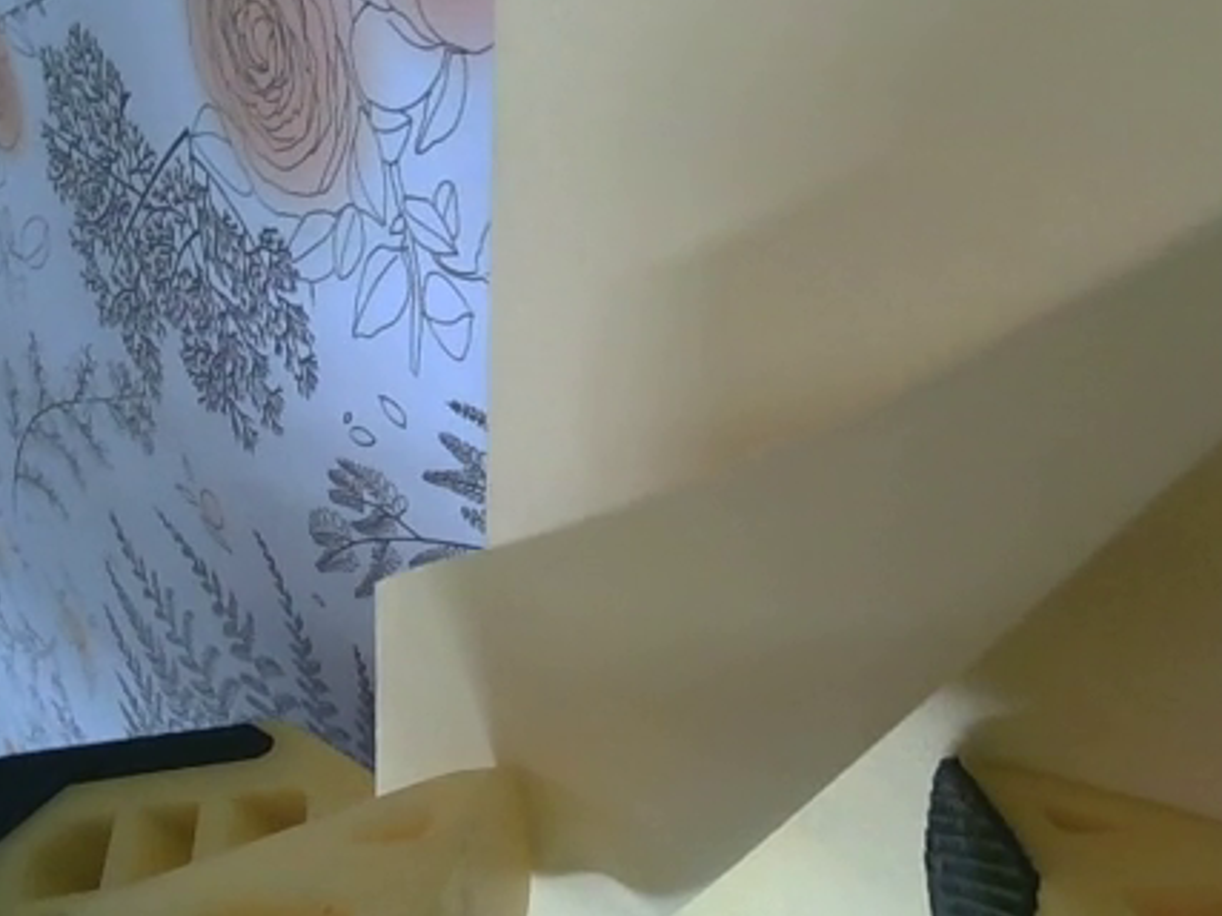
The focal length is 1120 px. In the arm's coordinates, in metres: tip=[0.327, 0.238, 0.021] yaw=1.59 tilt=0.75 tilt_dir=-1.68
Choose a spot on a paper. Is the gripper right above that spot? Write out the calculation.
Paper: pixel (965, 133)
Spot straight below the gripper: (778, 786)
Error right in the picture ≈ 0.012 m
Error up in the picture ≈ 0.056 m
Picture right, in the arm's axes = (cos(yaw), sin(yaw)) = (cos(1.59), sin(1.59)) = (-0.019, 1.000)
Picture up, in the arm's axes = (-sin(yaw), cos(yaw)) = (-1.000, -0.019)
Move = error right · picture right + error up · picture up = 0.012 · (-0.019, 1.000) + 0.056 · (-1.000, -0.019) = (-0.056, 0.011) m
Target = tip + move = (0.327, 0.238) + (-0.056, 0.011) = (0.271, 0.249) m
Distance to move = √((-0.056)² + 0.011²) = 0.057 m
Lined up (within 0.02 m)? 0.057 ≥ 0.02, so no
